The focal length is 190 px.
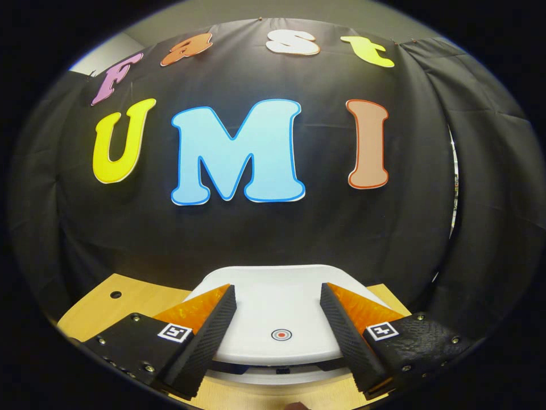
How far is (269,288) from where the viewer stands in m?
0.192

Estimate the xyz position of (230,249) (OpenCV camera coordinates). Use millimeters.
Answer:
(-119, 137, 476)

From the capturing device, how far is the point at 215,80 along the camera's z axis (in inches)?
15.08

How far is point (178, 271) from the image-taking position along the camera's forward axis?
1.646ft

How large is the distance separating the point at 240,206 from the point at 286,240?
0.158m

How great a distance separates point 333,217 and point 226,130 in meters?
0.382

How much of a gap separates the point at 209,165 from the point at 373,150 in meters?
0.449

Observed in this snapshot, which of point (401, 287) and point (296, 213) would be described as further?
point (401, 287)

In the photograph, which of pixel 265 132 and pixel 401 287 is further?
pixel 401 287

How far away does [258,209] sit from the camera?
0.448 meters

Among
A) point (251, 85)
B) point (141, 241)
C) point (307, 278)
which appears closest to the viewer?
point (307, 278)

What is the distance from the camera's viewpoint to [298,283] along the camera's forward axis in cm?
20.5

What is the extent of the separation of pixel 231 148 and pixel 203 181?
117 mm

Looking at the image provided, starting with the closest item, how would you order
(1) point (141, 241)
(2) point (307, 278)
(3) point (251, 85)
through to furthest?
(2) point (307, 278), (3) point (251, 85), (1) point (141, 241)

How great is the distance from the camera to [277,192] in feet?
1.405

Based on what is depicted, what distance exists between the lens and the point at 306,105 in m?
0.400

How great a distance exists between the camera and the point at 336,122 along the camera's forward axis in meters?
0.411

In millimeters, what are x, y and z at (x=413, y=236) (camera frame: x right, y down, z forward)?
(500, 122, 491)

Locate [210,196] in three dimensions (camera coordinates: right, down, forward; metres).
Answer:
(-0.157, -0.024, 0.436)

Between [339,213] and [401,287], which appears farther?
[401,287]

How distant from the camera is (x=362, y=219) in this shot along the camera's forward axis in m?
0.494

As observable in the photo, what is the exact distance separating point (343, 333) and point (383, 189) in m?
0.518

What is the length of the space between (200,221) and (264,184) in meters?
0.205
